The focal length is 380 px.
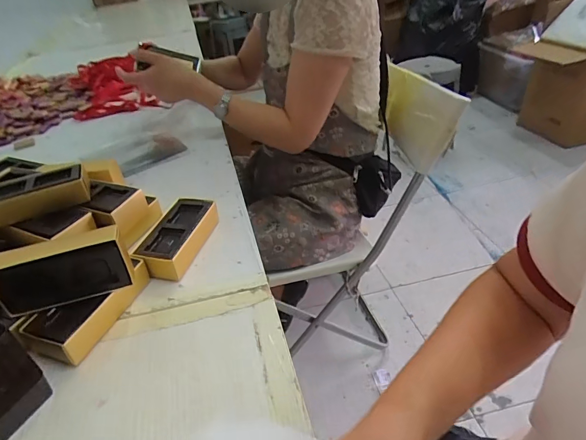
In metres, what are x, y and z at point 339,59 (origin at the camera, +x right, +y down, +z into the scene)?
(0.074, -0.260, 0.631)

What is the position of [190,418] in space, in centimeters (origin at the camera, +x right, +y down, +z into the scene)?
(-7.9, 15.4, 29.3)

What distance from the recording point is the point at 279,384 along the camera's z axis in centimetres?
31.6

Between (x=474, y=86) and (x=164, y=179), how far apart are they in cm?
250.0

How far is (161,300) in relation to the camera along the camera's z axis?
1.290ft

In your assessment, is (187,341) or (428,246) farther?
(428,246)

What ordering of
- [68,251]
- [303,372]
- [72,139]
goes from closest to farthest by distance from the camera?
[68,251] < [72,139] < [303,372]

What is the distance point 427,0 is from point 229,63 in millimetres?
1963

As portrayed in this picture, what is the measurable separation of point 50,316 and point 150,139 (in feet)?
1.391

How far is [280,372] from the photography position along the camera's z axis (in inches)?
12.73

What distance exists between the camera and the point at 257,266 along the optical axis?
1.397 feet

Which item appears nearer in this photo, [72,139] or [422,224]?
[72,139]

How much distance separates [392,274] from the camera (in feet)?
4.776

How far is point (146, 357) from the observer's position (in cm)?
34.3

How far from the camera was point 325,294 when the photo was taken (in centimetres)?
127.8

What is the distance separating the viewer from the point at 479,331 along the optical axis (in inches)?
11.63

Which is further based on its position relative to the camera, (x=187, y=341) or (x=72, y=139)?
(x=72, y=139)

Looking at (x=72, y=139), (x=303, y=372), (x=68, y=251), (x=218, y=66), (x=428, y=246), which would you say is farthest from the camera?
(x=428, y=246)

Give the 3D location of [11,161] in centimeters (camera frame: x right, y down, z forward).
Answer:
(-49.8, -10.4, 64.1)

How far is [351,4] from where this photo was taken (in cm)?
59.1

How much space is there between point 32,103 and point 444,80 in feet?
5.281

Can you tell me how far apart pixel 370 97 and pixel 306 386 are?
0.768 meters

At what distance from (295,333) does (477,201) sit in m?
1.117
